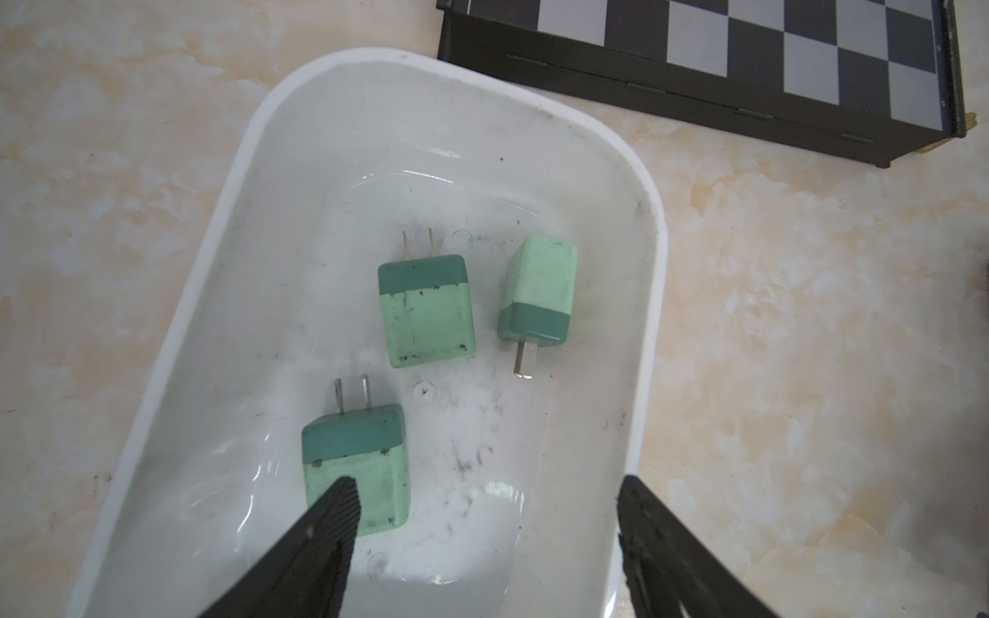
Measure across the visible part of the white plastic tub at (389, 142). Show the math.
Real size ≈ 16.1 cm
Edges: (171, 324), (647, 398)
Apparent size = √((647 − 171)² + (398 − 324)²) = 482 px
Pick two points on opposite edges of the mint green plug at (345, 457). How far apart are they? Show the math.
Real size ≈ 4.1 cm
Edges: (303, 461), (405, 452)
Apparent size = √((405 − 303)² + (461 − 452)²) = 102 px
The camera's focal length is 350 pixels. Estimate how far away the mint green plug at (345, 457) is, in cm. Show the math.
Depth = focal length × real size ÷ apparent size = 350 × 4.1 ÷ 102 = 14.1 cm
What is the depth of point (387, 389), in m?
0.175
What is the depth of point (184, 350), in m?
0.110
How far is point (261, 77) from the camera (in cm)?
18.9
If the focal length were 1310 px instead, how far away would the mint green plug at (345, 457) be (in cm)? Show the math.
Depth = focal length × real size ÷ apparent size = 1310 × 4.1 ÷ 102 = 52.7 cm
